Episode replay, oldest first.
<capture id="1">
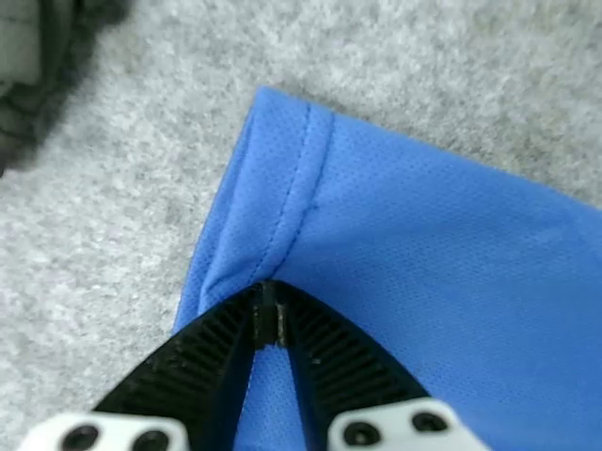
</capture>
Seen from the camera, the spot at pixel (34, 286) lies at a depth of 120 mm.
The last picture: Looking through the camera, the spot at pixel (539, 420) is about 129 mm away.
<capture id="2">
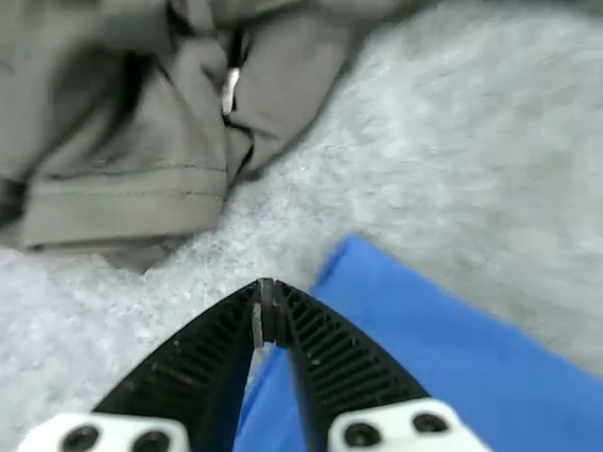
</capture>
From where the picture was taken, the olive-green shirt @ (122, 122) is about 113 mm away.
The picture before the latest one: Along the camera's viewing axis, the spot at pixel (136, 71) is 102 mm out.
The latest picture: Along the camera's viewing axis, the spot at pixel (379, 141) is 138 mm out.
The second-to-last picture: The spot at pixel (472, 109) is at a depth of 106 mm.
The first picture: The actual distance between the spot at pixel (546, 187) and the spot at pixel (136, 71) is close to 104 mm.
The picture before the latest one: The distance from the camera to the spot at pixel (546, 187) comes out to 107 mm.
